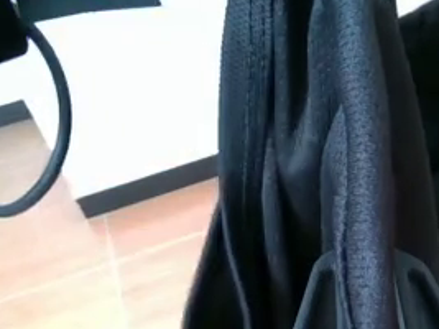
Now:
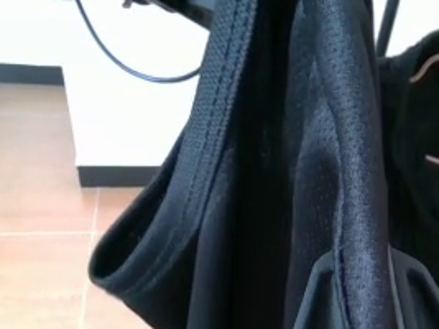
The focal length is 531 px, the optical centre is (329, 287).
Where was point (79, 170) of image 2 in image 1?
[80, 202]
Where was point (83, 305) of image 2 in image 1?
out of view
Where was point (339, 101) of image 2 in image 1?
moved
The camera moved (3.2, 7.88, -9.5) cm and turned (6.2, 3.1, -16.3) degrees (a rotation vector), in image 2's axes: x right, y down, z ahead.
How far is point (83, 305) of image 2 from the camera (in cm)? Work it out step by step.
Same point in image 1: out of view, so can't triangulate
Depth by eye: about 147.7 cm
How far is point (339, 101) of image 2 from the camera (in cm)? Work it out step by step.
Same point in image 1: it moved, so can't triangulate
Depth by eye: about 11.1 cm
